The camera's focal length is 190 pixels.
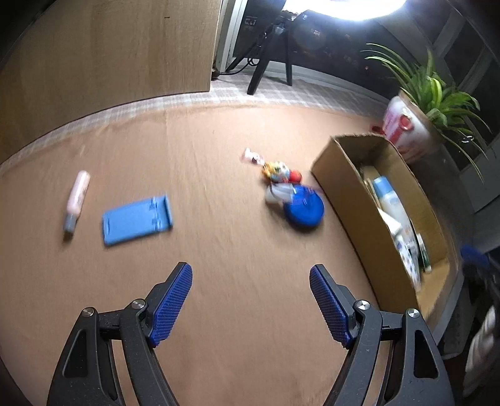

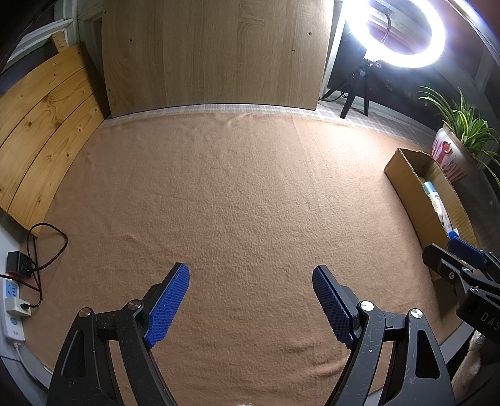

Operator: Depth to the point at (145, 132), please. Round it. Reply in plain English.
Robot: Roughly 33 centimetres.
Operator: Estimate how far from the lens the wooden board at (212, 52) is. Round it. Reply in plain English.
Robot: Its depth is about 31 centimetres.
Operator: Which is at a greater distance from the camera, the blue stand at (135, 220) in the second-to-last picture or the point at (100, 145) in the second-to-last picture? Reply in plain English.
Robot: Probably the point at (100, 145) in the second-to-last picture.
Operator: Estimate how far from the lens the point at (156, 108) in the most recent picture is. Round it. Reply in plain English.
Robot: It's about 39 centimetres away.
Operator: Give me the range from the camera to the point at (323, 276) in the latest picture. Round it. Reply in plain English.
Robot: Looks like 10 centimetres.
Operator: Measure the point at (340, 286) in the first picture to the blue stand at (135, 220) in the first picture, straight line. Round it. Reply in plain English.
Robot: I get 18 centimetres.
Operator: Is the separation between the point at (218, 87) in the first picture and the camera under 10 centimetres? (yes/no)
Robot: no
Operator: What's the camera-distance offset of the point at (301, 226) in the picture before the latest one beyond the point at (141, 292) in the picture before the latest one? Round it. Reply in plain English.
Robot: by 7 centimetres
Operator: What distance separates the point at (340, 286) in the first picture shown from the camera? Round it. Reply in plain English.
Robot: Estimated at 9 centimetres.
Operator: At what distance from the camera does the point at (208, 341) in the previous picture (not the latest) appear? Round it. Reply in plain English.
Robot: Roughly 14 centimetres from the viewpoint.
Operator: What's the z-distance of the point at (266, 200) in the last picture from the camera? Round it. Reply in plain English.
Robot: It's 26 centimetres away.
